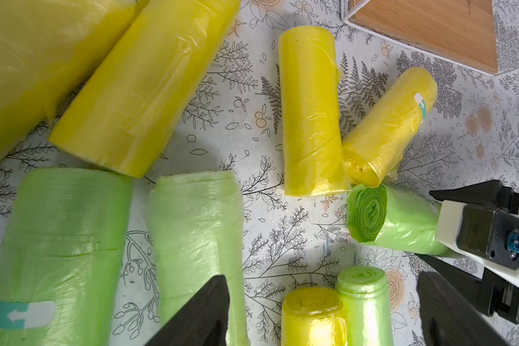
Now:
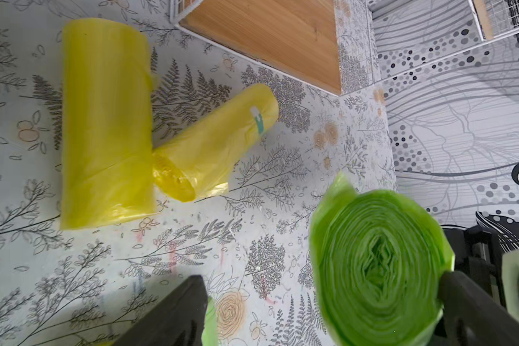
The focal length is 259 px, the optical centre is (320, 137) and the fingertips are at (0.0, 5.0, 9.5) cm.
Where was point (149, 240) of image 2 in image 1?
[332, 212]
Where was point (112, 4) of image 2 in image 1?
[302, 12]
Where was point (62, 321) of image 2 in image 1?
[283, 263]
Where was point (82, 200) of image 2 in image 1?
[301, 174]
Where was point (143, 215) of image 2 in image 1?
[339, 191]
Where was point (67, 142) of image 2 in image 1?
[286, 128]
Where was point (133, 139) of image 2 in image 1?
[330, 126]
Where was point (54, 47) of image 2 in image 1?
[270, 54]
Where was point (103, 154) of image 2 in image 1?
[313, 138]
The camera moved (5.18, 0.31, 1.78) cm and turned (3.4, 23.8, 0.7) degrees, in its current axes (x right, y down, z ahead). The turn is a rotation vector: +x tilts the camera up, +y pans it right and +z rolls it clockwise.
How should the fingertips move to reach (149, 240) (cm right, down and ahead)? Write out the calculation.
Match in image 1: (332, 212)
Lens distortion: small
Corrected for the turn = (332, 212) rotated by (-3.4, -23.8, -0.7) degrees = (220, 236)
Shift in x = 220 - 149 = 71 px
Pixels from centre = 220 - 320 = -100 px
Depth = (focal length * move right - pixels from centre * move ahead) / shift = (259 * 5.18 - (-100) * 1.78) / 71 = (1341.62 - (-178)) / 71 = 1519.62 / 71 = 21.4 cm
Right of the camera ~ -14.1 cm
Down from the camera ~ 8.0 cm
From the fingertips = (right, down, depth) - fingertips = (-14.1, 8.0, 21.4) - (0.0, 5.0, 9.5) = (-14.1, 3.0, 11.9) cm
If I closed now, would that point be between the fingertips? no
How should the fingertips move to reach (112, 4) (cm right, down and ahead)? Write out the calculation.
Match in image 1: (302, 12)
Lens distortion: small
Corrected for the turn = (302, 12) rotated by (-3.4, -23.8, -0.7) degrees = (184, 17)
Shift in x = 184 - 112 = 72 px
Pixels from centre = 184 - 320 = -136 px
Depth = (focal length * move right - pixels from centre * move ahead) / shift = (259 * 5.18 - (-136) * 1.78) / 72 = (1341.62 - (-242.08)) / 72 = 1583.7 / 72 = 22.0 cm
Right of the camera ~ -17.8 cm
Down from the camera ~ -10.5 cm
From the fingertips = (right, down, depth) - fingertips = (-17.8, -10.5, 22.0) - (0.0, 5.0, 9.5) = (-17.8, -15.5, 12.5) cm
If I closed now, would that point be between the fingertips? no
